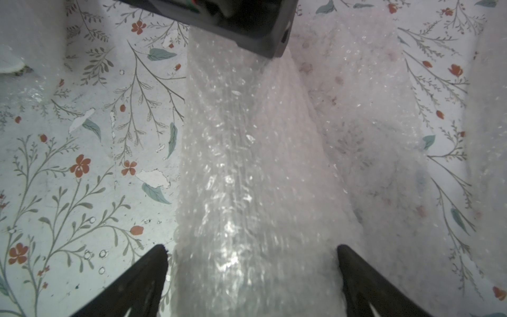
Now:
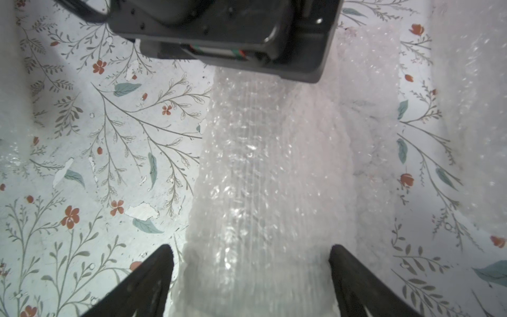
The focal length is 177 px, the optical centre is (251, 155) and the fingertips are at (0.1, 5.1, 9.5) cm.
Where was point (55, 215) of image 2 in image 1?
[66, 160]
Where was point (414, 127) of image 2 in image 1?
[437, 163]
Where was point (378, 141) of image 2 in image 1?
[400, 168]
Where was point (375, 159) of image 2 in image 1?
[393, 185]
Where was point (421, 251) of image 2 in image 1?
[422, 285]
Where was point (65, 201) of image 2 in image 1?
[78, 149]
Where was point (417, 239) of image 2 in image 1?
[421, 272]
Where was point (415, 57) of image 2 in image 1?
[449, 96]
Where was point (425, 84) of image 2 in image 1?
[455, 124]
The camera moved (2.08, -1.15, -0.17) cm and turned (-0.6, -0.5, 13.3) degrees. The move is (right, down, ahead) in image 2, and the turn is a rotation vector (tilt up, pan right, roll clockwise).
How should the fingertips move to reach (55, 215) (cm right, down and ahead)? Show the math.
In image 1: (66, 160)
Lens distortion: small
With the camera's turn undone = (66, 160) rotated by (0.6, 0.5, -13.3) degrees = (75, 200)
Parallax in x = 75 − 55 = 20 px
Pixels from centre = 75 − 251 = -176 px
Depth = (focal length × move right − pixels from centre × move ahead) / parallax = (177 × 2.08 − (-176) × (-0.17)) / 20 = (368.16 − 29.92) / 20 = 338.24 / 20 = 16.9 cm
Right of the camera ≈ -18.7 cm
Down from the camera ≈ 5.4 cm
From the fingertips = (right, down, depth) − fingertips = (-18.7, 5.4, 16.9) − (0.1, 5.1, 9.5) = (-18.8, 0.3, 7.4) cm
Between the fingers? no
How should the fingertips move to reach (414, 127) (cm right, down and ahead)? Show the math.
In image 1: (437, 163)
Lens distortion: small
With the camera's turn undone = (437, 163) rotated by (0.6, 0.5, -13.3) degrees = (437, 118)
Parallax in x = 437 − 414 = 23 px
Pixels from centre = 437 − 251 = 186 px
Depth = (focal length × move right − pixels from centre × move ahead) / parallax = (177 × 2.08 − 186 × (-0.17)) / 23 = (368.16 − (-31.62)) / 23 = 399.78 / 23 = 17.4 cm
Right of the camera ≈ 16.1 cm
Down from the camera ≈ -2.6 cm
From the fingertips = (right, down, depth) − fingertips = (16.1, -2.6, 17.4) − (0.1, 5.1, 9.5) = (16.0, -7.7, 7.9) cm
Between the fingers? no
